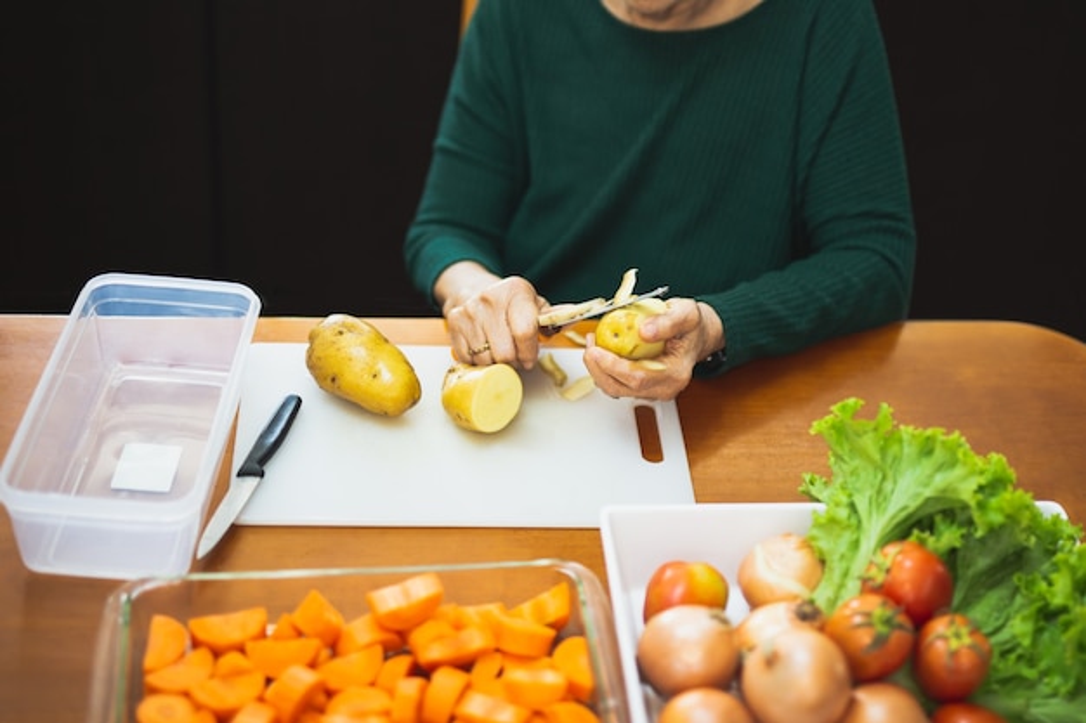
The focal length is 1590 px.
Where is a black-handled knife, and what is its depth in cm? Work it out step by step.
Pixel: (248, 474)
Edge pixels: (198, 557), (297, 396)
Apparent size = √((297 − 198)² + (557 − 396)²) = 189 px
Physical size ≈ 16.4 cm
Depth = focal length × physical size ÷ apparent size = 1590 × 16.4 ÷ 189 = 138.0 cm
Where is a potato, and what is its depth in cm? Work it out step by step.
Pixel: (361, 366)
Edge pixels: (311, 330), (417, 403)
Apparent size = √((417 − 311)² + (403 − 330)²) = 129 px
Physical size ≈ 11.9 cm
Depth = focal length × physical size ÷ apparent size = 1590 × 11.9 ÷ 129 = 146.7 cm
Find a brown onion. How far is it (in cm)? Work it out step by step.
Pixel: (776, 621)
Edge pixels: (736, 633), (819, 609)
Apparent size = √((819 − 736)² + (633 − 609)²) = 86 px
Physical size ≈ 6.3 cm
Depth = focal length × physical size ÷ apparent size = 1590 × 6.3 ÷ 86 = 116.5 cm
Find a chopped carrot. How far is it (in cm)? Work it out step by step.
Pixel: (281, 654)
Edge pixels: (245, 654), (321, 647)
Apparent size = √((321 − 245)² + (654 − 647)²) = 76 px
Physical size ≈ 5.7 cm
Depth = focal length × physical size ÷ apparent size = 1590 × 5.7 ÷ 76 = 119.2 cm
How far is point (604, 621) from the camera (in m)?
1.224
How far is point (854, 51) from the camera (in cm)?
173.1
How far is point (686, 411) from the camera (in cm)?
155.0
